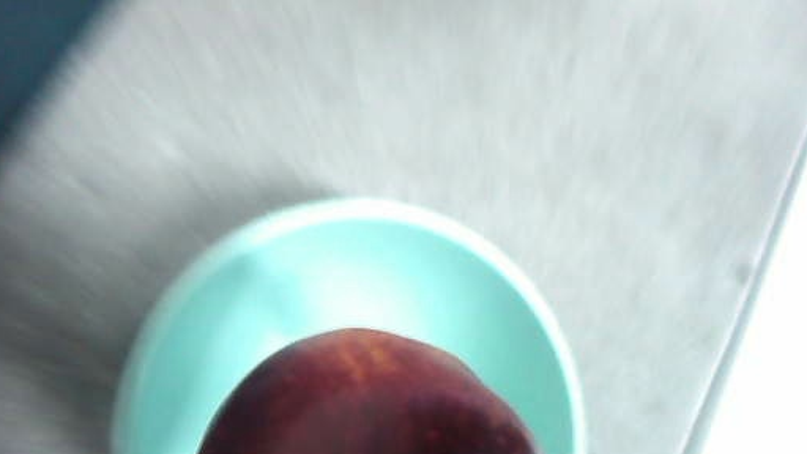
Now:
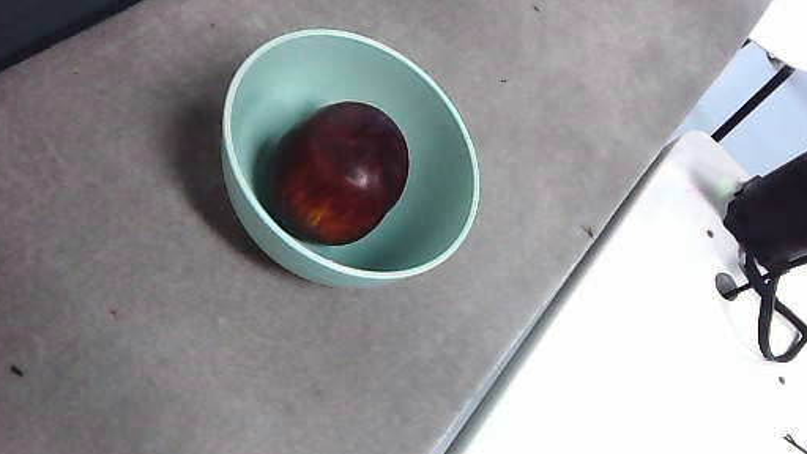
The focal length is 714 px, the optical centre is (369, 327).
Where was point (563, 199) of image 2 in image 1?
[695, 236]
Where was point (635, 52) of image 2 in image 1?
out of view
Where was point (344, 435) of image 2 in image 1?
out of view
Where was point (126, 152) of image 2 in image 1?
out of view
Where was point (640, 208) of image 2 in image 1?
out of view
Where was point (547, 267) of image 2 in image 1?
[689, 364]
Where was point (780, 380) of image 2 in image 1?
out of view
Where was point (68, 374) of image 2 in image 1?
out of view
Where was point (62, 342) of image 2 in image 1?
out of view
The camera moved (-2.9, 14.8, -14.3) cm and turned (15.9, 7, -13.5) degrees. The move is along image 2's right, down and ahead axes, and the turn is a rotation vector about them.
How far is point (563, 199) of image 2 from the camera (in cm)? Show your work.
Same point in image 1: (695, 236)
Lens distortion: small
Without the rotation = (695, 236) rotated by (-15.9, -7, 13.5) degrees = (588, 500)
Disparity in y = 500 - 199 = 301 px
Pixels from centre = 500 - 327 = 173 px
Depth = (focal length · move down - pixels from centre · move ahead) / disparity = (714 · 14.8 - 173 · (-14.3)) / 301 = (10567.2 - (-2473.9)) / 301 = 13041.1 / 301 = 43.3 cm
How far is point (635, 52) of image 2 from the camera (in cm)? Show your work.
Same point in image 1: out of view, so can't triangulate
Estimated depth ≈ 51.1 cm
